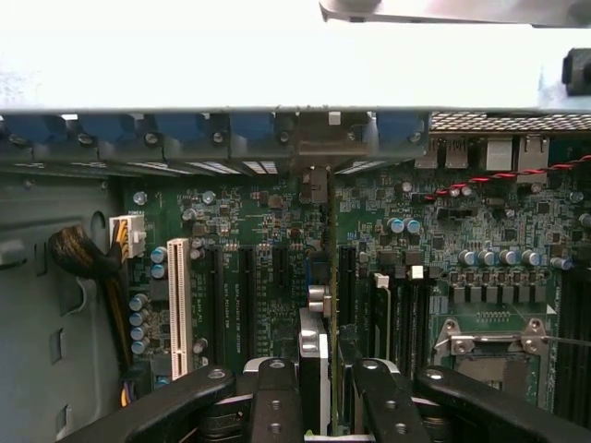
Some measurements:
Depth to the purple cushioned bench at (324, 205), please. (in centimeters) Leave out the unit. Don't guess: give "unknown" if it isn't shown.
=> unknown
